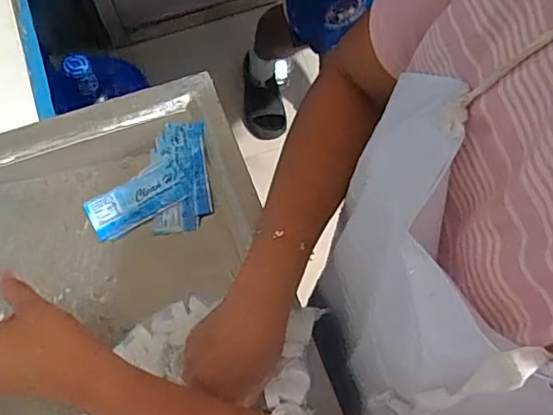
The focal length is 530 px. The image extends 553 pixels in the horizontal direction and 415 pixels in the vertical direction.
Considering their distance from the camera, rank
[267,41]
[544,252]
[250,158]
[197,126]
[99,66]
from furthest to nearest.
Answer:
[250,158] → [267,41] → [99,66] → [197,126] → [544,252]

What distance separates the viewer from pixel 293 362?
47.7cm

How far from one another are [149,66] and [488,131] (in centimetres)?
160.6

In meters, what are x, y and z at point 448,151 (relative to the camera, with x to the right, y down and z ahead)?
(0.089, -0.029, 0.272)

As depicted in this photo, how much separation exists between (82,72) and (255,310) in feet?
2.80

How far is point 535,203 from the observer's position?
23.7 centimetres

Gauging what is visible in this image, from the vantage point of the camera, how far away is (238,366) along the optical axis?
0.42 meters

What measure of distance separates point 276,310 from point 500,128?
24.0 cm

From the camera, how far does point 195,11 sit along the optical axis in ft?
5.62

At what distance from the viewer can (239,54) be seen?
5.891ft

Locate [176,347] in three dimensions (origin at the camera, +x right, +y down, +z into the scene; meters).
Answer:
(-0.092, 0.129, 0.486)

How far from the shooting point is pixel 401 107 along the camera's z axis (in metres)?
0.33

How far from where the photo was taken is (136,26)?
1.64m

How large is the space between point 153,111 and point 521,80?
0.43 metres

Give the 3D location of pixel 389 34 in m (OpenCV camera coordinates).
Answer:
(0.082, -0.125, 0.379)

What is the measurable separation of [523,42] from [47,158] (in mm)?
493

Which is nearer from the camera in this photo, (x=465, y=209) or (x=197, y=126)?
(x=465, y=209)

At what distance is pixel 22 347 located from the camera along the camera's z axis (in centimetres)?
37.4

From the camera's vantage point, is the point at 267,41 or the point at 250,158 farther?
the point at 250,158

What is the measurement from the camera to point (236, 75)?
1.80 meters

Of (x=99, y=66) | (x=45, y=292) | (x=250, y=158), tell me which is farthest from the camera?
(x=250, y=158)

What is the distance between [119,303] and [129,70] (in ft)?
2.76

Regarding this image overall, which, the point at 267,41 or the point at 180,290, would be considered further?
the point at 267,41
